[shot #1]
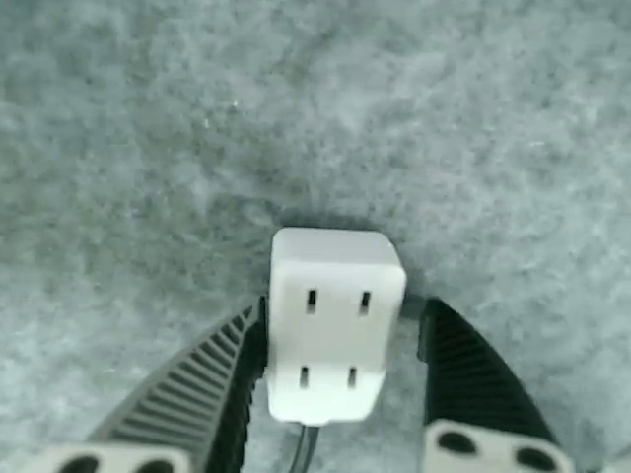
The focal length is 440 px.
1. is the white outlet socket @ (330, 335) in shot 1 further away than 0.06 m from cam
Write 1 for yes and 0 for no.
1
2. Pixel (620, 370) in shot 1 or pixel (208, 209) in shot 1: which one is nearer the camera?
pixel (208, 209) in shot 1
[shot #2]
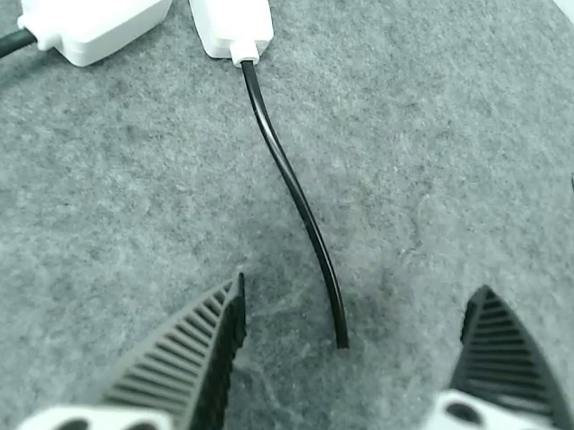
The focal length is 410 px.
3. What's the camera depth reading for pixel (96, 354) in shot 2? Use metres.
0.14
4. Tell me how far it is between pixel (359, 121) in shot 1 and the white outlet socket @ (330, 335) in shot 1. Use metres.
0.05
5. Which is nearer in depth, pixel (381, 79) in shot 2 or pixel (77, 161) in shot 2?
pixel (77, 161) in shot 2
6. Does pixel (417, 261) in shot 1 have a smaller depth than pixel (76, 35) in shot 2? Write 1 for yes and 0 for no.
1
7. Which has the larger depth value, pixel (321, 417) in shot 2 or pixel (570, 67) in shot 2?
pixel (570, 67) in shot 2
